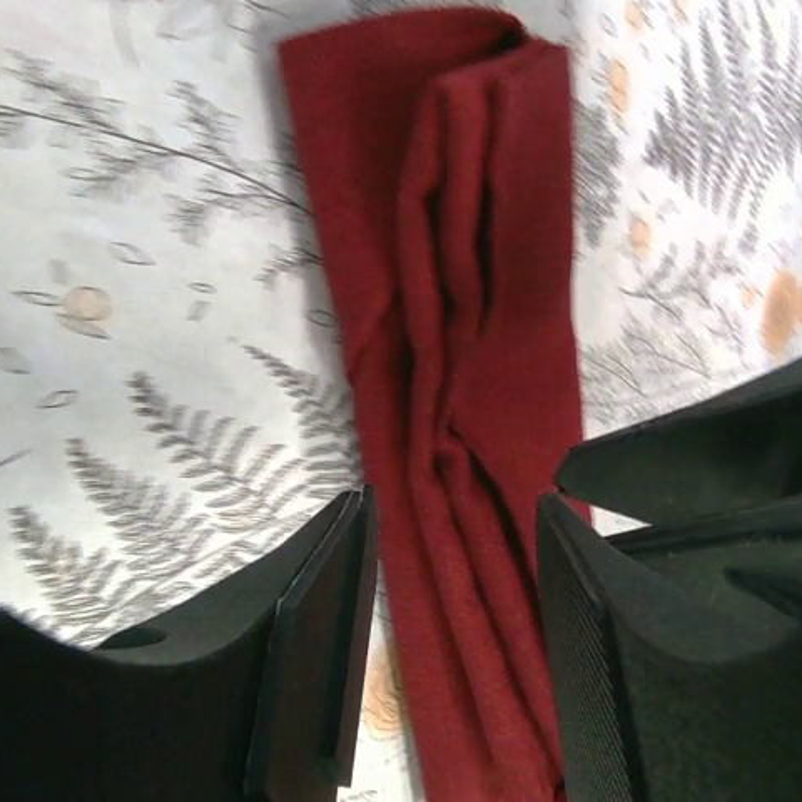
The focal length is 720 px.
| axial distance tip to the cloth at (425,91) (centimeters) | 9.0 |
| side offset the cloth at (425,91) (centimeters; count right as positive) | -0.7 |
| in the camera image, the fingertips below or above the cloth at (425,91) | below |
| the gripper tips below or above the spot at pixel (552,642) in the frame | above |
